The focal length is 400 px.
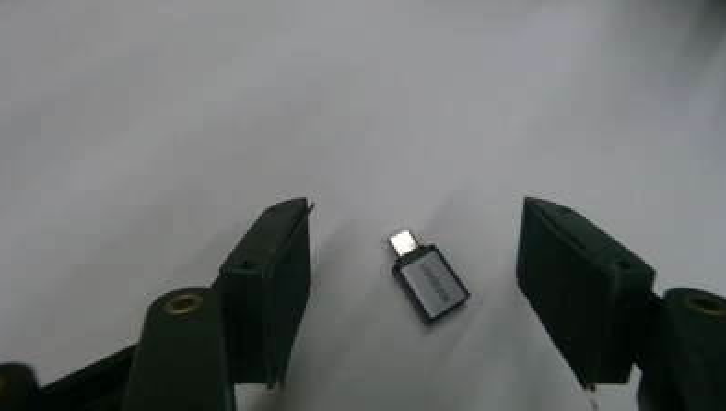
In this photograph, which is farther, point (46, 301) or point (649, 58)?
point (649, 58)

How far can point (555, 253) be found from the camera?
0.082m

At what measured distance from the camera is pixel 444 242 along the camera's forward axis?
0.125m

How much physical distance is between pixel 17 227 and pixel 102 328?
0.043 meters

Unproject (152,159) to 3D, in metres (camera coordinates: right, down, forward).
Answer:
(-0.069, -0.015, 0.133)

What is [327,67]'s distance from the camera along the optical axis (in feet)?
0.522

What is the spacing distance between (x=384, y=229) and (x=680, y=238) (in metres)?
0.101

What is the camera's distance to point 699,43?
0.598 feet

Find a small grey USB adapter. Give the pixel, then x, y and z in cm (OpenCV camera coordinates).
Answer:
(430, 284), at (1.9, 2.2, 11.2)

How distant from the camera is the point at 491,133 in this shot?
0.484 feet

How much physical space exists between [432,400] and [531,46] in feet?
0.495

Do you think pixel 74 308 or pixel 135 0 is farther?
pixel 135 0

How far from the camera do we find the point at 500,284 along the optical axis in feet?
0.389

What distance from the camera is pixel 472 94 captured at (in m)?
0.157

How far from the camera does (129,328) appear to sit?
10.6 cm

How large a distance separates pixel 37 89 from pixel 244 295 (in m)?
0.136

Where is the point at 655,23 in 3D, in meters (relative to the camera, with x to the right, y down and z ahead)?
(0.141, -0.088, 0.187)

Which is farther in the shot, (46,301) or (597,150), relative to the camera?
(597,150)
